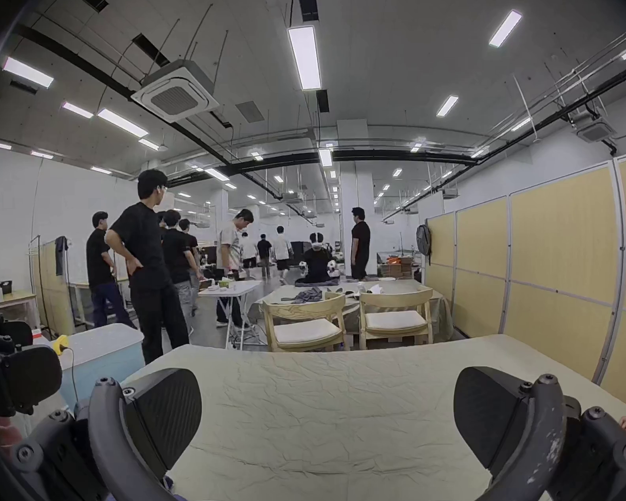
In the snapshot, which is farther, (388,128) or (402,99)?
(388,128)

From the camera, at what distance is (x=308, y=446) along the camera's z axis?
0.476 metres

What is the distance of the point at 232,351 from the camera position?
1.154 meters

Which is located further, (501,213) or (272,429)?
(501,213)

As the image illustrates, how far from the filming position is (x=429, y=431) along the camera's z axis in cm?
45.3

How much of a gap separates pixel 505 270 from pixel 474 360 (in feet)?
3.289

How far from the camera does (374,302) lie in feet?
4.735

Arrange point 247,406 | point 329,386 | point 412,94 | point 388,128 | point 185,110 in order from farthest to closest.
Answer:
1. point 388,128
2. point 412,94
3. point 185,110
4. point 329,386
5. point 247,406

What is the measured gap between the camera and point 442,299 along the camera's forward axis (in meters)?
1.925

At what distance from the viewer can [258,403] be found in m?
0.688

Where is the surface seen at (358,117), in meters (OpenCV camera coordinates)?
(1.430, -4.453, 6.532)

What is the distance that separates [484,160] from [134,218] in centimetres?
830.1

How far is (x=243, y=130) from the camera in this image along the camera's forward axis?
699.2cm

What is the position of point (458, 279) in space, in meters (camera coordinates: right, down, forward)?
(1.623, 0.307, 2.138)

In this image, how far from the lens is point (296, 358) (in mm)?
1061

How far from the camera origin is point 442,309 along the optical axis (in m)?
1.919

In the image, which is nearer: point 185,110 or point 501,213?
point 501,213

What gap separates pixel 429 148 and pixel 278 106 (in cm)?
511.5

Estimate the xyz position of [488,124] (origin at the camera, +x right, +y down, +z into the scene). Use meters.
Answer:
(5.922, -4.473, 5.330)

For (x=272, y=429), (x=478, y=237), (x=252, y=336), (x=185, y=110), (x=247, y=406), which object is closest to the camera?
(x=272, y=429)

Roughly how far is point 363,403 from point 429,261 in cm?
293.5

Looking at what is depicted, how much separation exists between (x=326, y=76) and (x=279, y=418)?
640.0cm

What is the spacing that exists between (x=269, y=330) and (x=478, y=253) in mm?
1956
